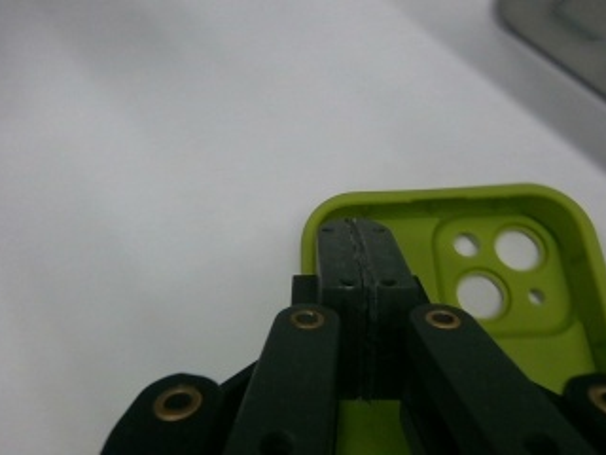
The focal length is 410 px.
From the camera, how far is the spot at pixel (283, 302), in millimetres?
~119 mm
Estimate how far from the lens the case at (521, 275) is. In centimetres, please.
~11.4 cm
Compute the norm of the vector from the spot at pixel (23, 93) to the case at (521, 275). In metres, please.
~0.190 m
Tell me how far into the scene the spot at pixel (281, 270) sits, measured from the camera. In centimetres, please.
~12.3 cm
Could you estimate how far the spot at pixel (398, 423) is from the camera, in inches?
~3.5 in
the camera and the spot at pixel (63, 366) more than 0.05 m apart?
yep
